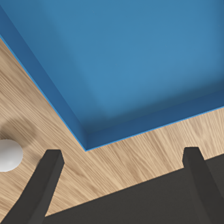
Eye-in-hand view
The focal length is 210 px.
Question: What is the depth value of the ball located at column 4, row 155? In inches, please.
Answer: 14.4 inches

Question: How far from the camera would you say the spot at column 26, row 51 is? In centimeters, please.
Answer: 29.4 centimeters

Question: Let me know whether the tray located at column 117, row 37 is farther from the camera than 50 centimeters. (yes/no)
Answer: no

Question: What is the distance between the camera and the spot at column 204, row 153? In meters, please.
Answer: 0.431 meters

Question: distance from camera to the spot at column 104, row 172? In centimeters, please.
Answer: 46.6 centimeters

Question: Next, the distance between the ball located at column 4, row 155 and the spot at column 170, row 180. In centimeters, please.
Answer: 183.4 centimeters

